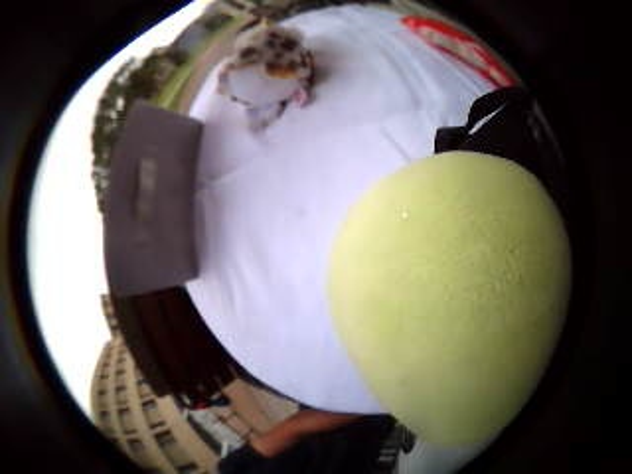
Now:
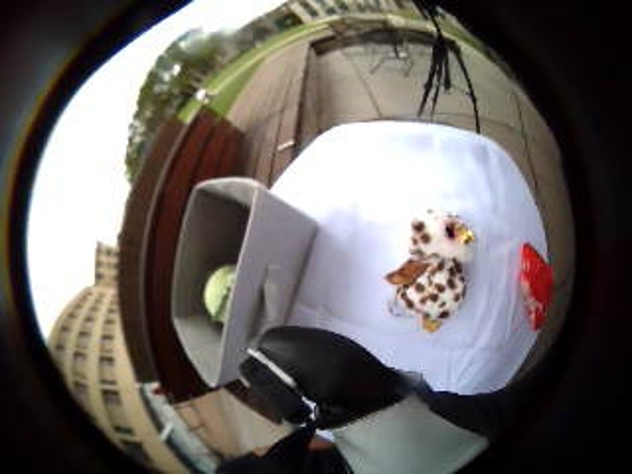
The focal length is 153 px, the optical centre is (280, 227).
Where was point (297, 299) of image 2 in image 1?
[197, 194]
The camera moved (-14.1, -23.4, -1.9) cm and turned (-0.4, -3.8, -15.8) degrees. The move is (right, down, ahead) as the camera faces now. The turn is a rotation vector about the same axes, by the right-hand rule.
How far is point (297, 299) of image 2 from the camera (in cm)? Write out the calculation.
Same point in image 1: (197, 194)
Lens distortion: too large to triangulate
Estimated depth: about 27.4 cm
